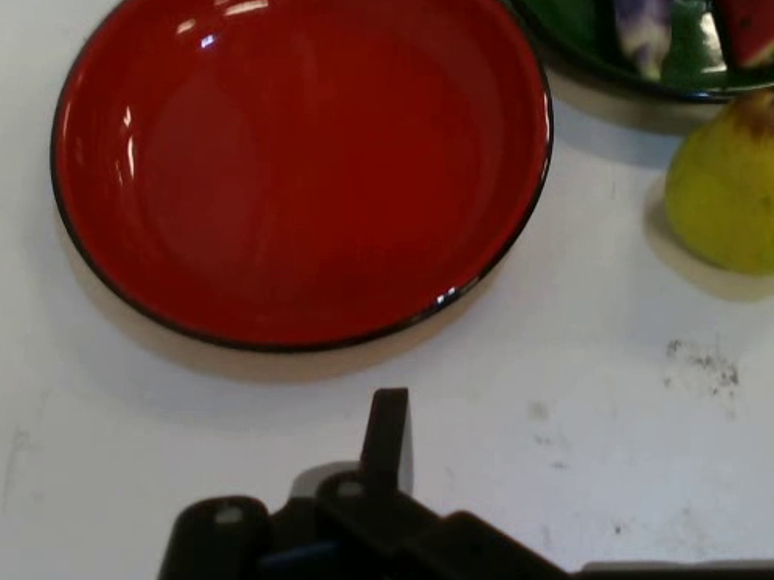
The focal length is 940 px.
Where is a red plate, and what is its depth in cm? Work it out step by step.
Location: (303, 132)
Edges: (53, 139), (549, 139)
Size in the image = 549 - 53 = 496 px
True size ≈ 24.4 cm
Distance from the camera = focal length × true size / size in the image = 940 × 24.4 / 496 = 46.2 cm
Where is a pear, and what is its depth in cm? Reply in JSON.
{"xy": [757, 188], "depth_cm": 40.7}
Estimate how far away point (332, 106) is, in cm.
50.6
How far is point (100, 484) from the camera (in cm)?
42.3
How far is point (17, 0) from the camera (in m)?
0.55
